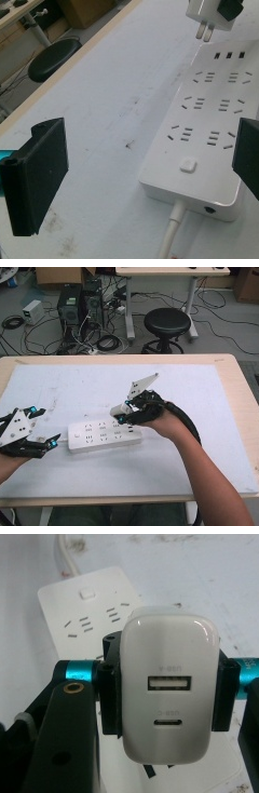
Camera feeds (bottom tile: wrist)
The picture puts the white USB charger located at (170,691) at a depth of 7.9 cm.
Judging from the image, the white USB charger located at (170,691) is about 5.3 cm long.
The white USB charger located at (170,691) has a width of 3.1 cm.
